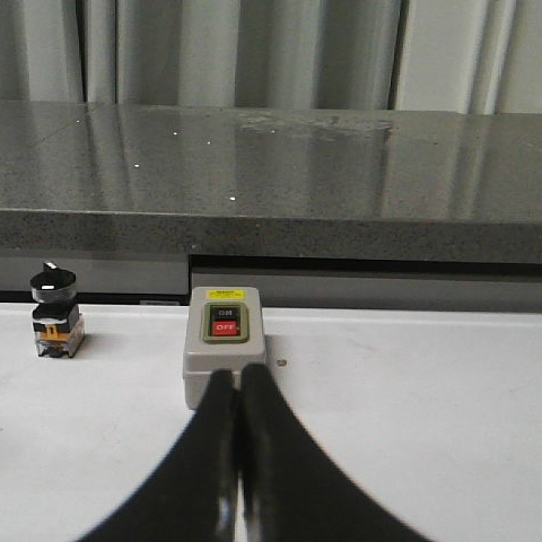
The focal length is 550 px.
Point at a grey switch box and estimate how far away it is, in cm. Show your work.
Pixel: (224, 333)
Edges: (184, 347), (264, 347)
Apparent span = 264 - 184 = 80 px
Physical span ~ 5.6 cm
Distance from the camera = focal length * physical span / apparent span = 550 * 5.6 / 80 = 38.5 cm
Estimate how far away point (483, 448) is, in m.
0.370
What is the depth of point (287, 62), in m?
1.120
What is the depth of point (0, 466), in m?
0.347
